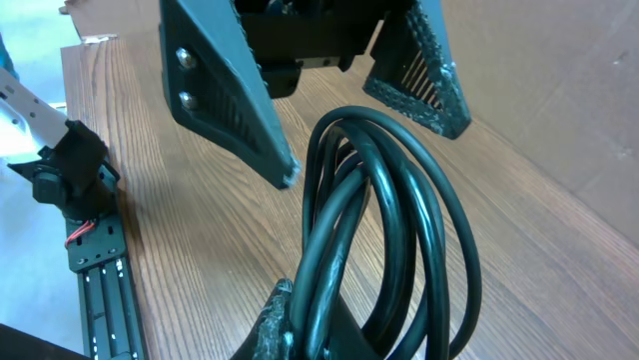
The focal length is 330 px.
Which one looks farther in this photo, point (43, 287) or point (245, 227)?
point (43, 287)

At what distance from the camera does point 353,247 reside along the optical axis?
506 millimetres

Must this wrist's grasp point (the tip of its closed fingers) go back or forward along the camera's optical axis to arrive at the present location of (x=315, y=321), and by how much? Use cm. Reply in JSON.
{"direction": "back", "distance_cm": 2.3}

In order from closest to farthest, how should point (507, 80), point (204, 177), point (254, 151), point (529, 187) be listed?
1. point (254, 151)
2. point (204, 177)
3. point (529, 187)
4. point (507, 80)

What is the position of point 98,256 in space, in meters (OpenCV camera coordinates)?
(-0.300, 0.107, 0.441)

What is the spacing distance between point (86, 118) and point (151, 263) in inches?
15.27

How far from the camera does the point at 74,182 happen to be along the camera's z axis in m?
0.404

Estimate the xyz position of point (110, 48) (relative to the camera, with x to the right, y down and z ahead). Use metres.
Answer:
(-0.536, -0.337, 0.834)

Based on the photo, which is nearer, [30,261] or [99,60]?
[99,60]

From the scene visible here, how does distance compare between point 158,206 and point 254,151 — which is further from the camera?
point 158,206

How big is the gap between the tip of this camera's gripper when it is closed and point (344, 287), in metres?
0.391

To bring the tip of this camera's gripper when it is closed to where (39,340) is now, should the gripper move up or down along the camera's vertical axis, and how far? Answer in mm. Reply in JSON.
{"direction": "down", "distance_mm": 89}

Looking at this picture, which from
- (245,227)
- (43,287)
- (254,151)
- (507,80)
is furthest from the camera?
(43,287)

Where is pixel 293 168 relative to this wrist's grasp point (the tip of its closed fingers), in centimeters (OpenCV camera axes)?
(-0.8, -3.8, 1.5)

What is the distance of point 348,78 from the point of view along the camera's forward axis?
813 millimetres

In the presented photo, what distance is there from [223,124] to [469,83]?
76.5 cm

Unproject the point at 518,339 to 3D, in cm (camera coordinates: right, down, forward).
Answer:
(27.4, 21.8, 43.4)

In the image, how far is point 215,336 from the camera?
409mm

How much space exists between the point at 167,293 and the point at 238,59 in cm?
42.3

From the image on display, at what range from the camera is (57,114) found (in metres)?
0.381

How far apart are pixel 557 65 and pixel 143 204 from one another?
0.763 metres

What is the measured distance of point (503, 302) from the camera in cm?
46.6

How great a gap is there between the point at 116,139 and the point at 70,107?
158mm

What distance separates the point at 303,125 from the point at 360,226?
264 millimetres

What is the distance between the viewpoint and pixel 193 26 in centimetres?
11.0

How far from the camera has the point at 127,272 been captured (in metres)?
0.436

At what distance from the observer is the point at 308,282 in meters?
0.080
